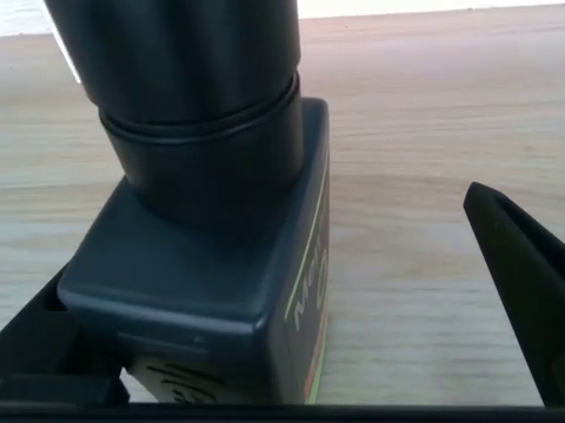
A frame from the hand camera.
Prompt: Between the black bottle at (210,282) and pixel (334,100), which is further from where the shot was taken?
Response: pixel (334,100)

Prompt: Would you say pixel (195,324) sits under 9cm away from the camera?
Response: Yes

Prompt: Along the viewing direction, how far away is pixel (110,123) in cm? Round it.
Response: 5

Prompt: Nearer to camera: pixel (502,363), or pixel (53,166)?
Response: pixel (502,363)

